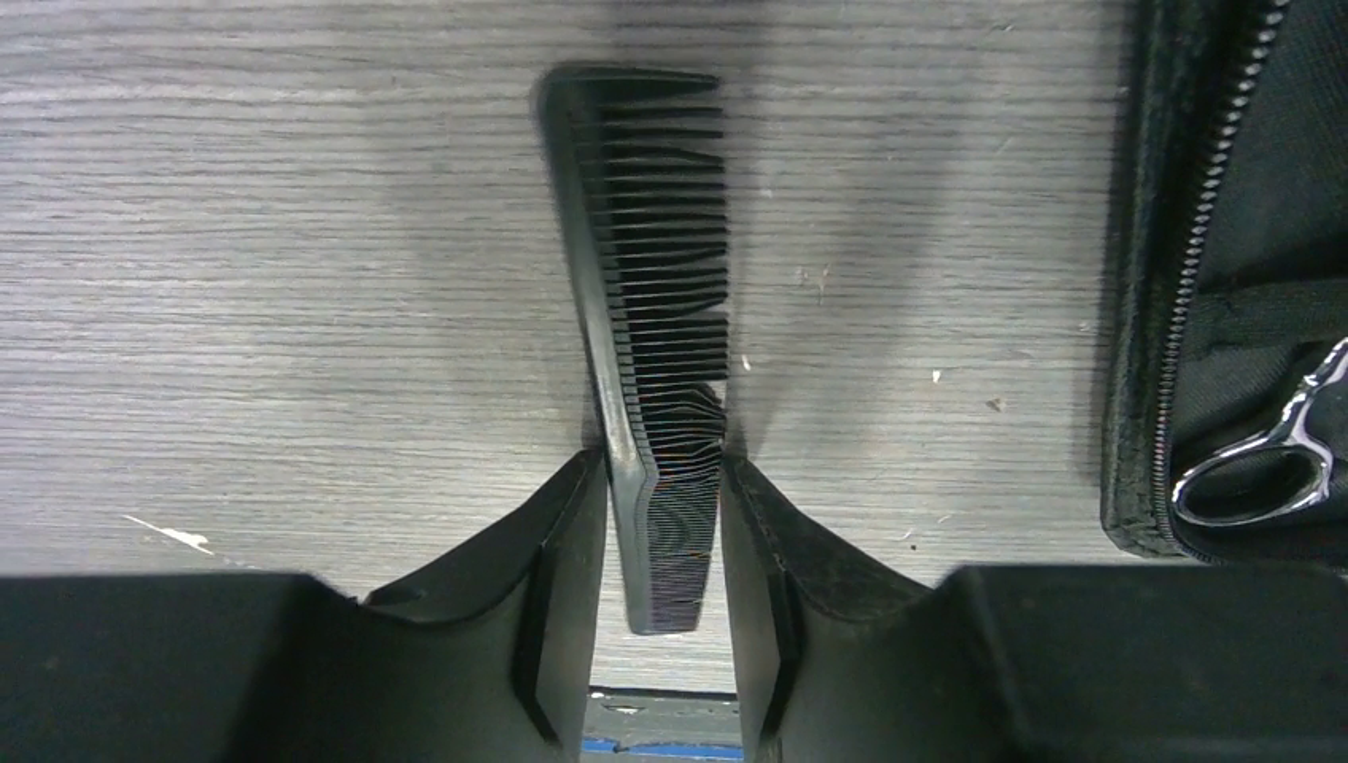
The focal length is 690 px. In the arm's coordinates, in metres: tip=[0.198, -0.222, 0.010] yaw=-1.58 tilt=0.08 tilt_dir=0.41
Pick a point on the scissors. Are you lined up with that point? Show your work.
Scissors: pixel (1289, 441)
Spot straight below the gripper: (659, 467)
Offset right in the picture ≈ 0.108 m
Offset up in the picture ≈ 0.031 m
Picture right, in the arm's axes = (cos(yaw), sin(yaw)) = (cos(-1.58), sin(-1.58)) = (-0.009, -1.000)
Picture up, in the arm's axes = (-sin(yaw), cos(yaw)) = (1.000, -0.009)
Move = offset right × picture right + offset up × picture up = 0.108 × (-0.009, -1.000) + 0.031 × (1.000, -0.009) = (0.030, -0.108) m
New position = tip + move = (0.198, -0.222) + (0.030, -0.108) = (0.228, -0.330) m
Length of the move = √(0.030² + (-0.108)²) = 0.112 m
Lined up (within 0.02 m)? 0.112 ≥ 0.02, so no
